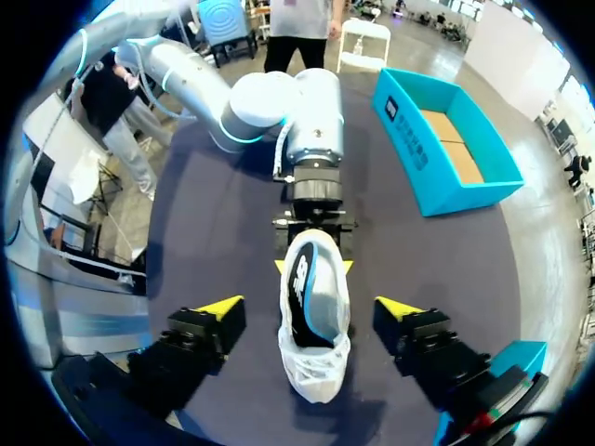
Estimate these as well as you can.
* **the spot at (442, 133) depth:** 44.3 cm.
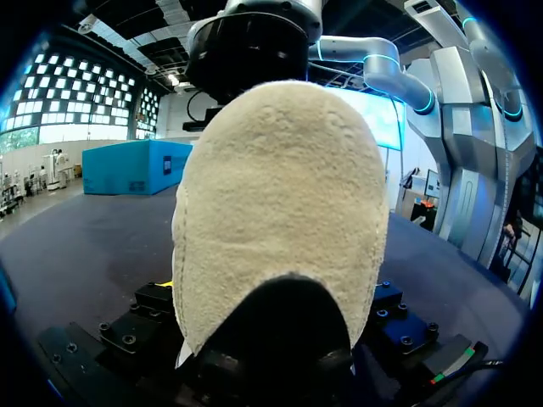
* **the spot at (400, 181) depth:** 249.6 cm.
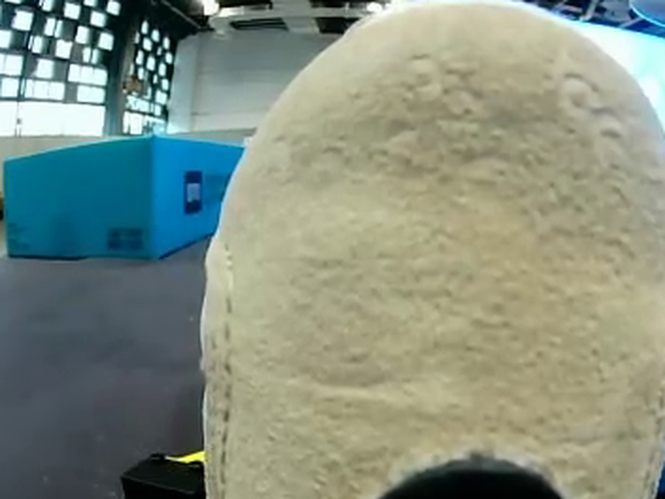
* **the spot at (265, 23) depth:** 619.4 cm.
